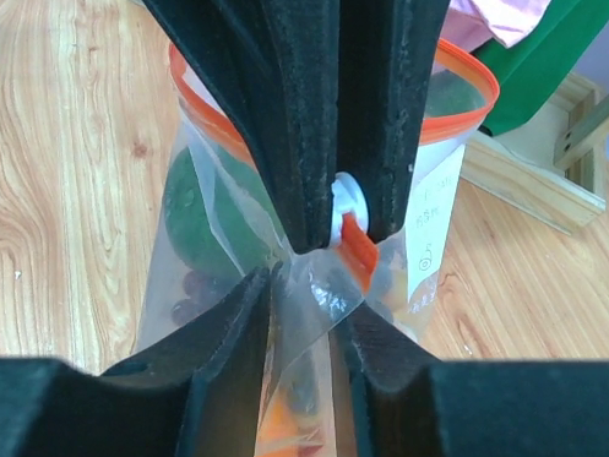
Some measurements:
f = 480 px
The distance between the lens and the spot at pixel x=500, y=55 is 37.9 centimeters.
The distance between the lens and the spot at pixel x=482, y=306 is 43.2 centimeters.
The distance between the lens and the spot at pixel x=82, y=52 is 45.3 centimeters.
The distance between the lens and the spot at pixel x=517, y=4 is 28.5 centimeters.
